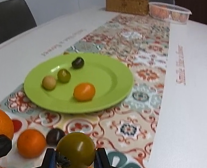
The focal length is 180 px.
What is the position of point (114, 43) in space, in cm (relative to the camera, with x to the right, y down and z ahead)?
(3.7, -13.2, 57.8)

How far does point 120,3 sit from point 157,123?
918mm

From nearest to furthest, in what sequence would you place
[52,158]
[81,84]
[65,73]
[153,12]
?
[52,158]
[81,84]
[65,73]
[153,12]

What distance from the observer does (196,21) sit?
2.092 m

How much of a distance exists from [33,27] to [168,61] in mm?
1071

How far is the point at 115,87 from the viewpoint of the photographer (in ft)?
1.135

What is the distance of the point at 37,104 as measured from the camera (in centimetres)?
28.3

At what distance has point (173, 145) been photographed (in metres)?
0.247

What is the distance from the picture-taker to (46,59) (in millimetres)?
480

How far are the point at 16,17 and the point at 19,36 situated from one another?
0.547 metres

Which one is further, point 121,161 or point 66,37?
point 66,37

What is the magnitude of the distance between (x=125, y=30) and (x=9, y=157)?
0.629 m

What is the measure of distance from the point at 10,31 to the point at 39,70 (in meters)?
0.874

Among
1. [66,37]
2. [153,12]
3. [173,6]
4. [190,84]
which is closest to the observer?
[190,84]

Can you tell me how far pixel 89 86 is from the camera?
1.019ft

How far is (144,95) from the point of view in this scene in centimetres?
34.8

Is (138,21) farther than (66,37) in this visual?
Yes

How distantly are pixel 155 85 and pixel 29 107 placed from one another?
26.1cm

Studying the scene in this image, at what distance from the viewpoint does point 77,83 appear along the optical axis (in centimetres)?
36.7

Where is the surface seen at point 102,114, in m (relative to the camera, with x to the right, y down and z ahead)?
(-0.001, 0.052, 0.299)

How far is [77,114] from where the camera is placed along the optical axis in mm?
296

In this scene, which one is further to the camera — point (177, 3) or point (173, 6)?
point (177, 3)

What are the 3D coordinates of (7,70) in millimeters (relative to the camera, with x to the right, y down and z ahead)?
(-253, -42, 429)
